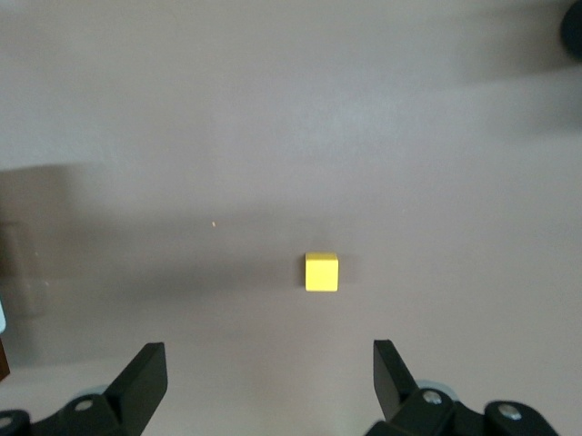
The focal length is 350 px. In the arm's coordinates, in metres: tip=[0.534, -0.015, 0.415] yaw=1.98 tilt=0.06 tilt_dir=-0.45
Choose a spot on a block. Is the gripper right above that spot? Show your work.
Block: pixel (321, 272)
Going straight down, the gripper lands at: (295, 217)
Gap right in the image: about 0.041 m
Gap up in the image: about -0.078 m
Image right, in the arm's axes = (cos(yaw), sin(yaw)) = (cos(1.98), sin(1.98)) = (-0.398, 0.917)
Image up, in the arm's axes = (-sin(yaw), cos(yaw)) = (-0.917, -0.398)
Move = gap right * image right + gap up * image up = 0.041 * (-0.398, 0.917) + (-0.078) * (-0.917, -0.398) = (0.055, 0.069) m
Target = tip + move = (0.534, -0.015) + (0.055, 0.069) = (0.589, 0.054) m
Length of the move = sqrt(0.055^2 + 0.069^2) = 0.088 m
Lined up (within 0.02 m)? 0.088 >= 0.02, so no
